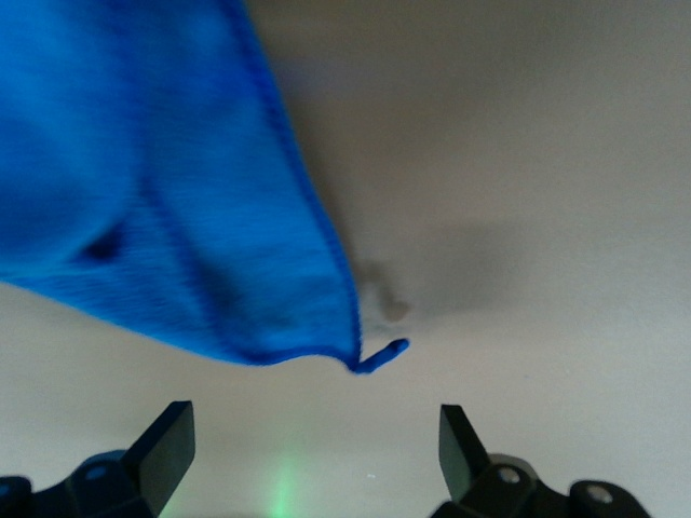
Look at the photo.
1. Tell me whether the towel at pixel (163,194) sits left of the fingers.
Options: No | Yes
Yes
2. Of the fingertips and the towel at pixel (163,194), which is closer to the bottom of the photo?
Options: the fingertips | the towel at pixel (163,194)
the fingertips
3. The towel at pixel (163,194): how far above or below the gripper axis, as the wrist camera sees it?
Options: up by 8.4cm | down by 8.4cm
up by 8.4cm
